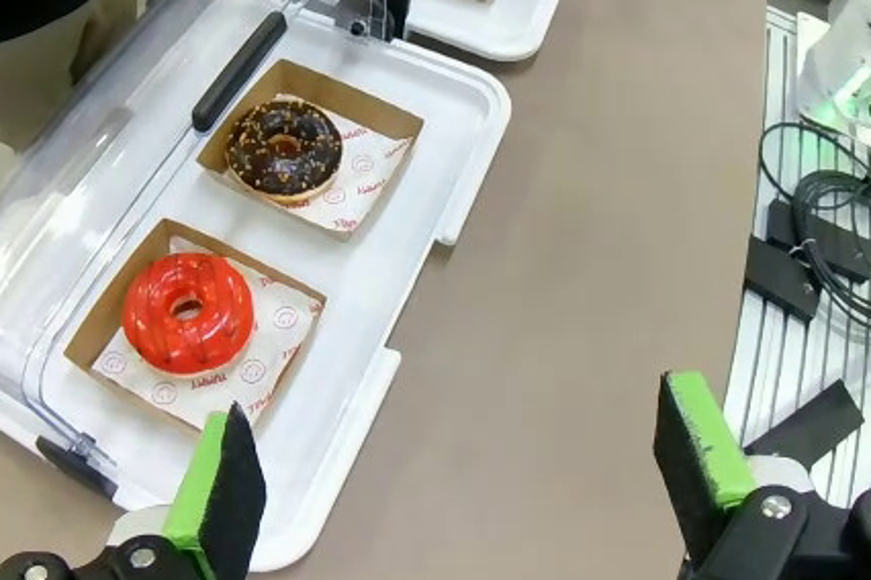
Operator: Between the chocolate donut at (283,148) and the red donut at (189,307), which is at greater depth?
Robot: chocolate donut
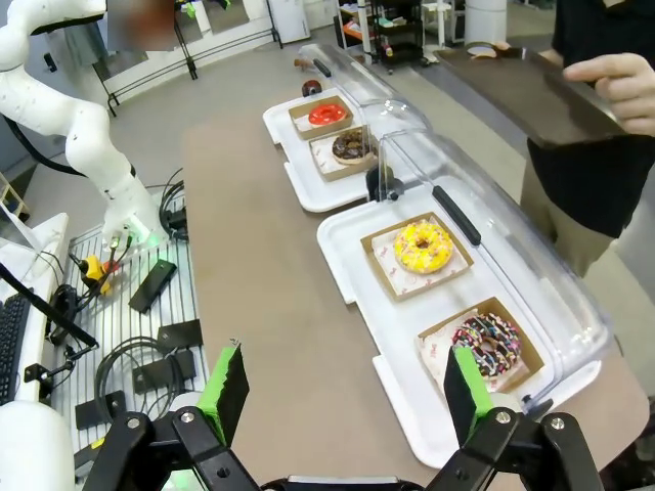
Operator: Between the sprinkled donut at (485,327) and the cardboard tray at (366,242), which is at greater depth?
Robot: cardboard tray
